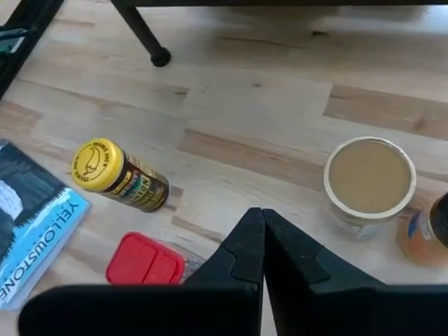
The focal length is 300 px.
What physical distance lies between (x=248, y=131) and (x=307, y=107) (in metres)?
0.075

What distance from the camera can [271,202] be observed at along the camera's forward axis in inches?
12.82

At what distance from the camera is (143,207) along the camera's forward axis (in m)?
0.345

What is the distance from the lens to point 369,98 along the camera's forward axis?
334 millimetres

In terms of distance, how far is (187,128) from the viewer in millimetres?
391

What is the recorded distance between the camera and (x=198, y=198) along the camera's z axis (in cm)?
35.2

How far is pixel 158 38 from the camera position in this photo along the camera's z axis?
0.464 metres

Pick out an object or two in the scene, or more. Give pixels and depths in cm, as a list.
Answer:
- tan-lidded jar (369, 179): 20.0 cm

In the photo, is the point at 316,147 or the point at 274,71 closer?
the point at 316,147

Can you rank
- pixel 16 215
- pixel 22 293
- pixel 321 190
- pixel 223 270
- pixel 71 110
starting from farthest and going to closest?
pixel 71 110 → pixel 16 215 → pixel 22 293 → pixel 321 190 → pixel 223 270

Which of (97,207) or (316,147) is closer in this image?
(316,147)

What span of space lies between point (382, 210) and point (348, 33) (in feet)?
0.892

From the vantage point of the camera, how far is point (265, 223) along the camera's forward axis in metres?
0.090

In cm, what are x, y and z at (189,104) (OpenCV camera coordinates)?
(-4.6, -8.5, 40.4)

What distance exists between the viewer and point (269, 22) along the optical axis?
41.3 centimetres

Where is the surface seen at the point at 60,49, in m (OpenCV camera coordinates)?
(-0.280, -0.204, 0.526)

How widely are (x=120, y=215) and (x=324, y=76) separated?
299mm

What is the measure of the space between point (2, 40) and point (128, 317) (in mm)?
658
